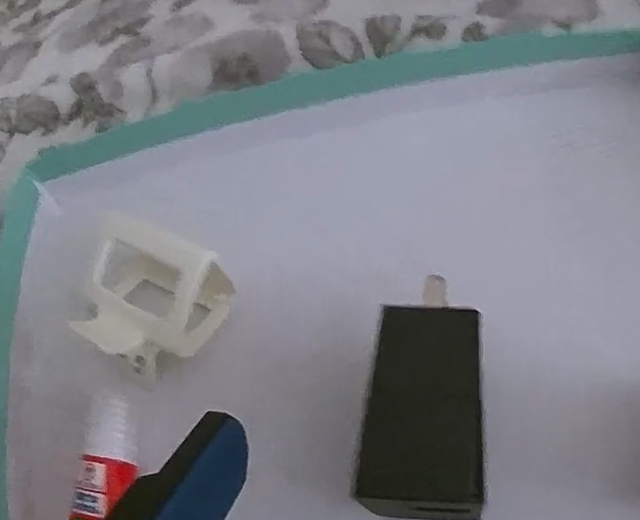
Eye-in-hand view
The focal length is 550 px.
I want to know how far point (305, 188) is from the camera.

214 mm

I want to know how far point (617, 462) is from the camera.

138 mm

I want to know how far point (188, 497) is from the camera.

87 mm

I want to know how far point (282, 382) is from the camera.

177 mm

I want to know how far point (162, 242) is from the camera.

180 mm

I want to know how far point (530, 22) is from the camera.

238 mm

